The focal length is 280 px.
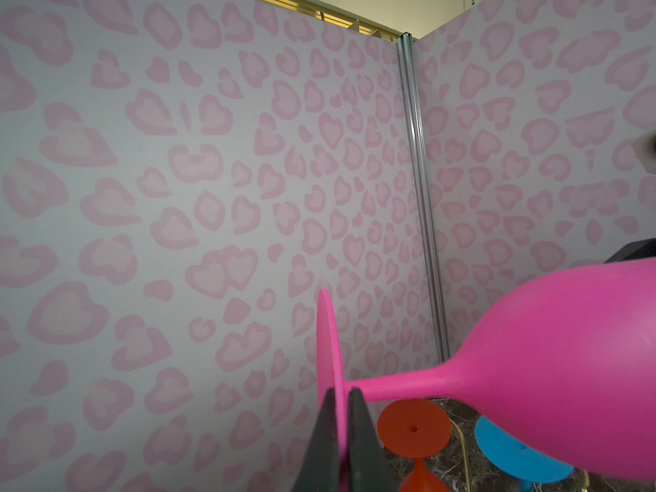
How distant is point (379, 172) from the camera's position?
2.387 feet

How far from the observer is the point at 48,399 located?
346mm

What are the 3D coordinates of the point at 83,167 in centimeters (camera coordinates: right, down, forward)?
(-31.6, -9.5, 37.2)

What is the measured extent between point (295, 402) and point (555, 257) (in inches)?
26.42

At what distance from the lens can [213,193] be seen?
47.4 cm

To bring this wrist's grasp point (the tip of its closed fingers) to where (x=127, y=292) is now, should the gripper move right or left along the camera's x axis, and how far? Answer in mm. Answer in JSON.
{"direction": "left", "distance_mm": 281}

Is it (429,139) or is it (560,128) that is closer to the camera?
(560,128)

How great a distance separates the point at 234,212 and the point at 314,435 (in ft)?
1.520

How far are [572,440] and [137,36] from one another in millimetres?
592

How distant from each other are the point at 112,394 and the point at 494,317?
0.475m

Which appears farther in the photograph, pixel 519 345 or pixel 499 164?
pixel 499 164

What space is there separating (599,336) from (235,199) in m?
0.490

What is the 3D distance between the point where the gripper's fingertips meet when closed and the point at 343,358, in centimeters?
58.1

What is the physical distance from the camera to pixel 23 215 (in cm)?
33.9

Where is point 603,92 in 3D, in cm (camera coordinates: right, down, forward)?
(54.4, -28.2, 51.5)

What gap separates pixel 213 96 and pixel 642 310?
0.554 metres

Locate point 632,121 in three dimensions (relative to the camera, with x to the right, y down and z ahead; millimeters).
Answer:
(582, -221, 495)

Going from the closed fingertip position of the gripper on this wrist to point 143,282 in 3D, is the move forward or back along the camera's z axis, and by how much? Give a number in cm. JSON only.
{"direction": "forward", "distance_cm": 31.5}

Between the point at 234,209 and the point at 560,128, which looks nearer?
the point at 234,209

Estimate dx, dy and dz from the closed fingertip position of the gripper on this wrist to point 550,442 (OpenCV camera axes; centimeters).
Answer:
(7.8, 1.7, 0.3)

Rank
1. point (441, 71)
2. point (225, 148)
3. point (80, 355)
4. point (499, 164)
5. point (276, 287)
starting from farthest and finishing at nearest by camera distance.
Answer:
point (441, 71)
point (499, 164)
point (276, 287)
point (225, 148)
point (80, 355)

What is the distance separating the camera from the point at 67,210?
0.362m

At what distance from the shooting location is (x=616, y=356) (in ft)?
0.291

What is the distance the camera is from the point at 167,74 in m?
0.434

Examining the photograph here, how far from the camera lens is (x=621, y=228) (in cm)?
53.8

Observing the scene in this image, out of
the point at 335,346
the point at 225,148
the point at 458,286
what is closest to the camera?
the point at 335,346

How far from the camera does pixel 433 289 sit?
33.83 inches
